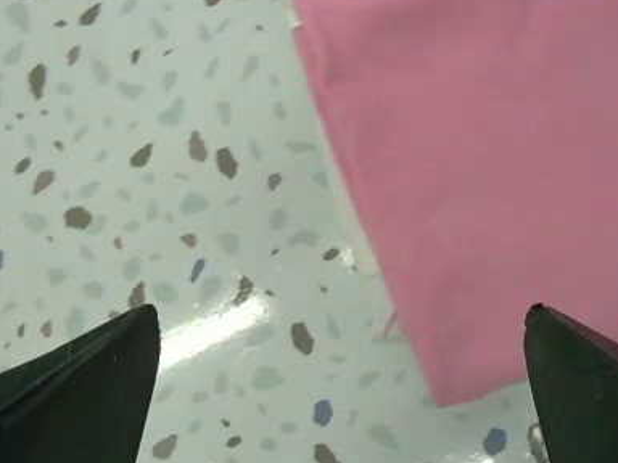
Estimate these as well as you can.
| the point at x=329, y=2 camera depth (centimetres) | 30.2 |
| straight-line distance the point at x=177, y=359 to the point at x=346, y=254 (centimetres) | 12.8 |
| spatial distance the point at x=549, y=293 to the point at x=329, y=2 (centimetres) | 17.6 |
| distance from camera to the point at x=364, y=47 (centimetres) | 31.1 |
